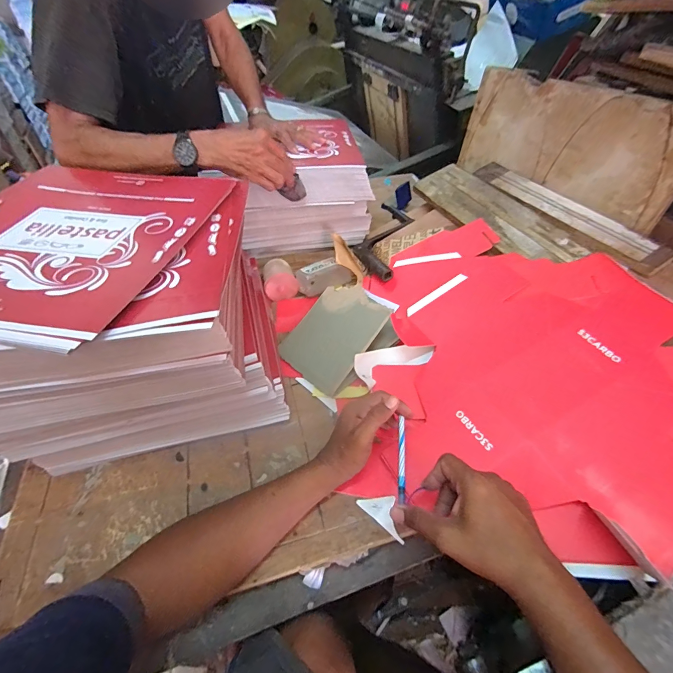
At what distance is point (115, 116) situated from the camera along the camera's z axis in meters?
0.658

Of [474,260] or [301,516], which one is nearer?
[301,516]

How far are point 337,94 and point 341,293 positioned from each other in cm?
156.4

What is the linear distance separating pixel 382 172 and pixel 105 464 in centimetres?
105.5

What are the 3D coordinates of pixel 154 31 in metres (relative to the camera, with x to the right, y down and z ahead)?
(-0.336, -0.564, 0.655)

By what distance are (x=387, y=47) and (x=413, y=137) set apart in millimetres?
332

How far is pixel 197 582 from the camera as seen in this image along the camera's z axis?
1.144 ft

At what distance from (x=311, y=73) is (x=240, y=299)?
253.9 centimetres

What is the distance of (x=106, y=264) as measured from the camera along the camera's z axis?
1.297 ft

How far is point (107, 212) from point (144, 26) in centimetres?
40.5

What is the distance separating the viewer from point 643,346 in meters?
0.497

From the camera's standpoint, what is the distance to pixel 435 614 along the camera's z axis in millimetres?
965

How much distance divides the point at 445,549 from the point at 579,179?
713 millimetres

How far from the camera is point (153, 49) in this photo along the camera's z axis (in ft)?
2.193

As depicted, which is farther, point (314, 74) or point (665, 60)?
point (314, 74)

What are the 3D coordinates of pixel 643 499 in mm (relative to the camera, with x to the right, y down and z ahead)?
(358, 191, 413)

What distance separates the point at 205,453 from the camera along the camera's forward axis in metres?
0.499

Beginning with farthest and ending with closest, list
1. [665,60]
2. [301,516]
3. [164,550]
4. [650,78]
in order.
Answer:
1. [650,78]
2. [665,60]
3. [301,516]
4. [164,550]

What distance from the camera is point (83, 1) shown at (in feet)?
1.700

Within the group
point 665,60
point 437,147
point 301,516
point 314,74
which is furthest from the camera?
point 314,74

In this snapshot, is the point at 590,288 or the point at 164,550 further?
the point at 590,288

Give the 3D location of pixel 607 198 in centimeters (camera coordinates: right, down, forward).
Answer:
(49.7, -25.2, 64.9)

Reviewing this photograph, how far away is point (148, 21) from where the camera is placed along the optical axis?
0.633 m
